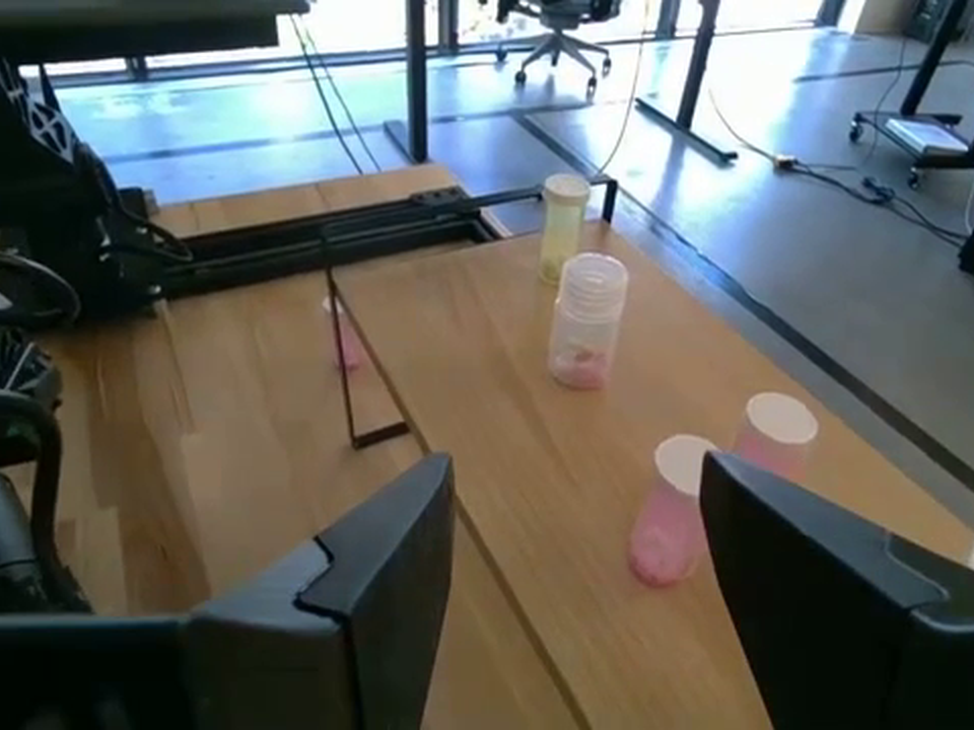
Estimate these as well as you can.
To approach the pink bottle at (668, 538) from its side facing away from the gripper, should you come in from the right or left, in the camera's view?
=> right
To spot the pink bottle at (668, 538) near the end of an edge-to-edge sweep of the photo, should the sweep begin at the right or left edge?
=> left
